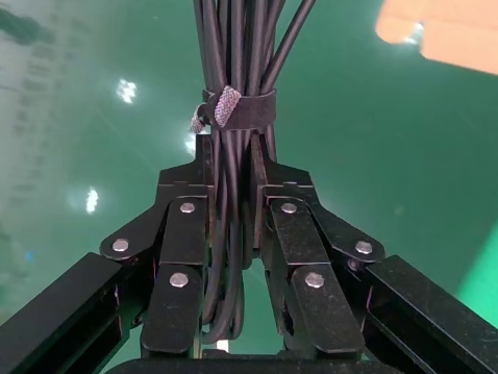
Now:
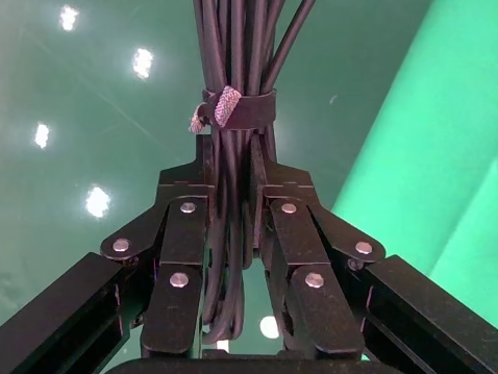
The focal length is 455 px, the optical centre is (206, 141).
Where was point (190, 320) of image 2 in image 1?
on the gripper
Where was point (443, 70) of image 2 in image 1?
out of view
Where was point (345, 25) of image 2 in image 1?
[439, 170]
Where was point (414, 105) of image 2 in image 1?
out of view
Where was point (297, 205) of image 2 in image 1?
on the gripper
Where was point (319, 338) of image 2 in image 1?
on the gripper
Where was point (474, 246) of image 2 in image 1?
out of view
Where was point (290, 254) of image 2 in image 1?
on the gripper
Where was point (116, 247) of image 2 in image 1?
on the gripper
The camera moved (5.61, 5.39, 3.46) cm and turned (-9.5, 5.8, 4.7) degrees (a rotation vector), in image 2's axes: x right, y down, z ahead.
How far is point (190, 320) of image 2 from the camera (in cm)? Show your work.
Match in image 1: it moves with the camera, so can't triangulate
Depth ~ 8.7 cm
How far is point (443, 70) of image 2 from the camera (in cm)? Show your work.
Match in image 1: out of view, so can't triangulate
Depth ~ 42.9 cm
